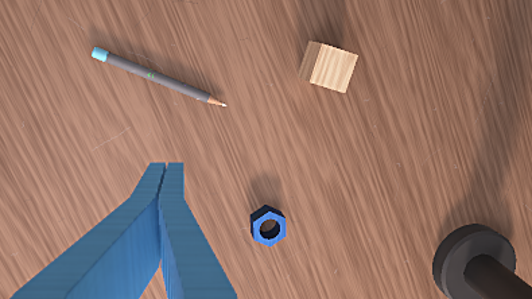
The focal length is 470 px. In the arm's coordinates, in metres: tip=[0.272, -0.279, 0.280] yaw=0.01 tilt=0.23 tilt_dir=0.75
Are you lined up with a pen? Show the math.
Pen: pixel (154, 76)
Spot straight below the gripper: (157, 67)
Error right in the picture ≈ -0.003 m
Error up in the picture ≈ -0.006 m
Picture right, in the arm's axes = (cos(yaw), sin(yaw)) = (cos(0.01), sin(0.01)) = (1.000, 0.010)
Picture up, in the arm's axes = (-sin(yaw), cos(yaw)) = (-0.010, 1.000)
Move = error right · picture right + error up · picture up = -0.003 · (1.000, 0.010) + (-0.006) · (-0.010, 1.000) = (-0.003, -0.006) m
Target = tip + move = (0.272, -0.279) + (-0.003, -0.006) = (0.269, -0.285) m
Length of the move = √((-0.003)² + (-0.006)²) = 0.007 m
Lined up (within 0.02 m)? 0.007 < 0.02, so yes
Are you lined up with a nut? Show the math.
Nut: pixel (274, 232)
Spot straight below the gripper: (157, 67)
Error right in the picture ≈ 0.110 m
Error up in the picture ≈ -0.164 m
Picture right, in the arm's axes = (cos(yaw), sin(yaw)) = (cos(0.01), sin(0.01)) = (1.000, 0.010)
Picture up, in the arm's axes = (-sin(yaw), cos(yaw)) = (-0.010, 1.000)
Move = error right · picture right + error up · picture up = 0.110 · (1.000, 0.010) + (-0.164) · (-0.010, 1.000) = (0.112, -0.163) m
Target = tip + move = (0.272, -0.279) + (0.112, -0.163) = (0.384, -0.442) m
Length of the move = √(0.112² + (-0.163)²) = 0.198 m
Lined up (within 0.02 m)? 0.198 ≥ 0.02, so no
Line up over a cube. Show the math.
Cube: pixel (327, 66)
Spot straight below the gripper: (157, 67)
Error right in the picture ≈ 0.148 m
Error up in the picture ≈ 0.005 m
Picture right, in the arm's axes = (cos(yaw), sin(yaw)) = (cos(0.01), sin(0.01)) = (1.000, 0.010)
Picture up, in the arm's axes = (-sin(yaw), cos(yaw)) = (-0.010, 1.000)
Move = error right · picture right + error up · picture up = 0.148 · (1.000, 0.010) + 0.005 · (-0.010, 1.000) = (0.148, 0.006) m
Target = tip + move = (0.272, -0.279) + (0.148, 0.006) = (0.420, -0.273) m
Length of the move = √(0.148² + 0.006²) = 0.148 m
Lined up before the move (within 0.02 m)? 0.148 ≥ 0.02, so no
